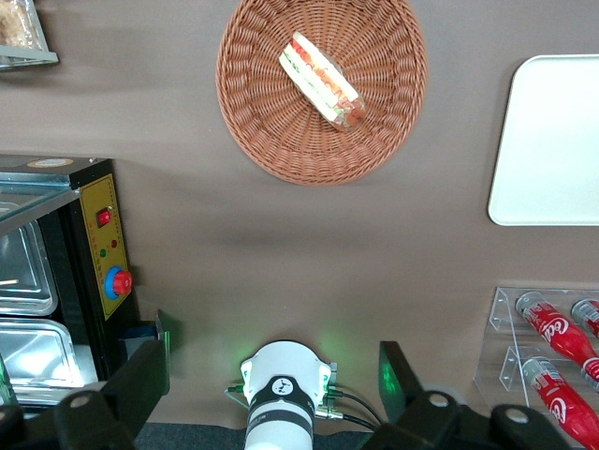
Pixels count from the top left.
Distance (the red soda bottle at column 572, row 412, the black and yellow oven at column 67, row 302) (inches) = 31
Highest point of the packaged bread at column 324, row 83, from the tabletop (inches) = 5
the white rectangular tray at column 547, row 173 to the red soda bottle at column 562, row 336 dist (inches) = 11
